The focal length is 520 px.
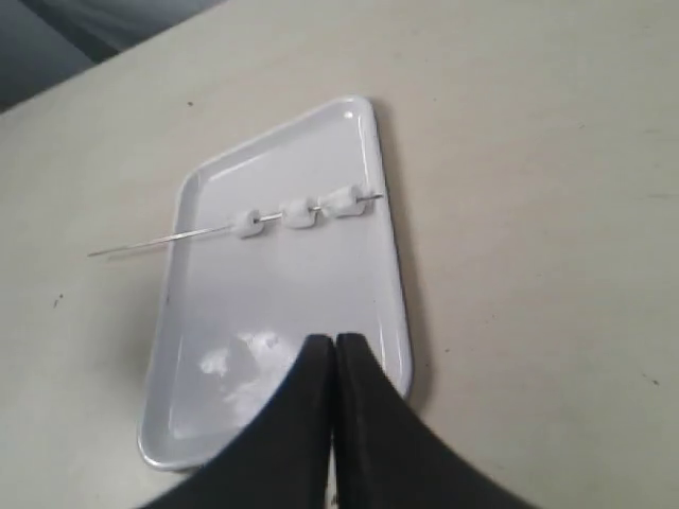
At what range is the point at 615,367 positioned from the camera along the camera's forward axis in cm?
23.4

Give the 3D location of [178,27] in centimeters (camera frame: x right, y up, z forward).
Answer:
(-21.0, 27.1, 69.5)

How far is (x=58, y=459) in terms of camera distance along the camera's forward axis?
386mm

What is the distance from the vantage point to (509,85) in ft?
1.143

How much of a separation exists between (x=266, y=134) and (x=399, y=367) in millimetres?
245

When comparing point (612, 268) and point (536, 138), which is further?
point (536, 138)

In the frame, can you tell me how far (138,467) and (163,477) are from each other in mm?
25

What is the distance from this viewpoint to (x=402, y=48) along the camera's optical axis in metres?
0.428

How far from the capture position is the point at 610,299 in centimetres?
24.9

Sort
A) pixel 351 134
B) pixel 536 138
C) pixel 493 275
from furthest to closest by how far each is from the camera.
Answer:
pixel 351 134
pixel 536 138
pixel 493 275

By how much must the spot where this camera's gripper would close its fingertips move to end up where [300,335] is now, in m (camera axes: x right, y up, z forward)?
(-0.023, -0.033, 0.209)

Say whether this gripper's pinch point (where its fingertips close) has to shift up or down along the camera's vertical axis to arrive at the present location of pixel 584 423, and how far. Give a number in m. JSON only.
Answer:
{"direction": "down", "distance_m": 0.051}

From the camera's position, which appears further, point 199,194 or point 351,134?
point 199,194

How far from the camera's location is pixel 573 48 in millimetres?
337

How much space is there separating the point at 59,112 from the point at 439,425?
2.369 feet

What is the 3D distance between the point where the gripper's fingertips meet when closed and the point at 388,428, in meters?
0.042

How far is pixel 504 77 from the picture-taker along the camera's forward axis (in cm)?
35.4

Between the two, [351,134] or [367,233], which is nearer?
[367,233]

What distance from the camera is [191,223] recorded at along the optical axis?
44.7 centimetres

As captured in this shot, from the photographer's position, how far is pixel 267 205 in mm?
410

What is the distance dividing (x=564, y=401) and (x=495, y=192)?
0.125 m

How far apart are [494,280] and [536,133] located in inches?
3.91

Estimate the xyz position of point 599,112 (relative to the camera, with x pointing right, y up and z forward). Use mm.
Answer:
(151, 69, 303)

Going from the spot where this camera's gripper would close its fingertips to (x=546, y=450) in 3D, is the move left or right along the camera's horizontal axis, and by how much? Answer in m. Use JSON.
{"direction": "right", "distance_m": 0.092}

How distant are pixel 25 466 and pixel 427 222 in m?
0.354

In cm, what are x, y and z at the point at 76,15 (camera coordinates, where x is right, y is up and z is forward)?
(-48.0, 40.0, 97.2)

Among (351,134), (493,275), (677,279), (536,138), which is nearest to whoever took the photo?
(677,279)
